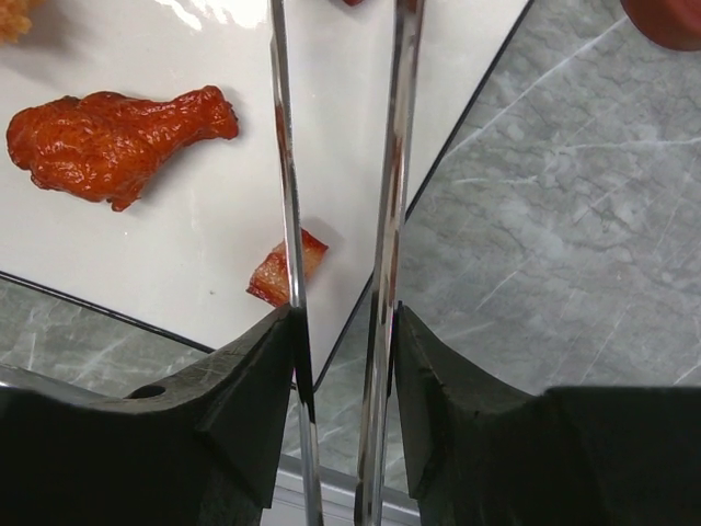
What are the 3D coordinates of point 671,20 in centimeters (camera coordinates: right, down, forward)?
(14.4, -11.0, 19.6)

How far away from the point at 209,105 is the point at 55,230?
0.252ft

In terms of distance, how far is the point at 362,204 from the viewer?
0.619 ft

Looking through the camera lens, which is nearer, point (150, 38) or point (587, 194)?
point (150, 38)

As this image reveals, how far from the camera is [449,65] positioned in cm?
17.6

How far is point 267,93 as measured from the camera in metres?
0.170

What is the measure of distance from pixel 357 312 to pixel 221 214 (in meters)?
0.083

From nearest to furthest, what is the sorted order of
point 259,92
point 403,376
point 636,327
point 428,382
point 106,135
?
point 428,382 < point 403,376 < point 106,135 < point 259,92 < point 636,327

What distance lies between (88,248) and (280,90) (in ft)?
0.320

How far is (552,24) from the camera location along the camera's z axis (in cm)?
19.8

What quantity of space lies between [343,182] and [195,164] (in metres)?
0.060

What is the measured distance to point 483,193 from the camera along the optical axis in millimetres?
215

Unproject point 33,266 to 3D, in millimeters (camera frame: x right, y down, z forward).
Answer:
(-125, 2, 163)

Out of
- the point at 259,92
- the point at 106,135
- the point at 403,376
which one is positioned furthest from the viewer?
the point at 259,92

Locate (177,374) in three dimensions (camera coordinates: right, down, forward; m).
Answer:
(-0.037, 0.023, 0.088)

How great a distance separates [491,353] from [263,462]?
175mm

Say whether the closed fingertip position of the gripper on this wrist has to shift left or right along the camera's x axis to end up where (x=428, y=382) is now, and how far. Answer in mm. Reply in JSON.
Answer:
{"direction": "right", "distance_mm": 18}

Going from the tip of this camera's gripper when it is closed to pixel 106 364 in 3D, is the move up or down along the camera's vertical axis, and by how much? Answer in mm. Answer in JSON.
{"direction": "down", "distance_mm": 29}

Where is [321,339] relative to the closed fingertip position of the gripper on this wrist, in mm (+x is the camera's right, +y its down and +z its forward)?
(-12, 17, 47)

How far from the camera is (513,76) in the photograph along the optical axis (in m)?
0.201

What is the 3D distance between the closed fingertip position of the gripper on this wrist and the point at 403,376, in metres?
0.044

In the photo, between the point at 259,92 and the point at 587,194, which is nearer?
the point at 259,92

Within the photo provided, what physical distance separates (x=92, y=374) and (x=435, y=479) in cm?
18.6

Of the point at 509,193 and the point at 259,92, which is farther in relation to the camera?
the point at 509,193

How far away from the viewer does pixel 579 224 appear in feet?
0.768

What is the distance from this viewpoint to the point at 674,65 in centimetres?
21.9

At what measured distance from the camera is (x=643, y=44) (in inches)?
8.35
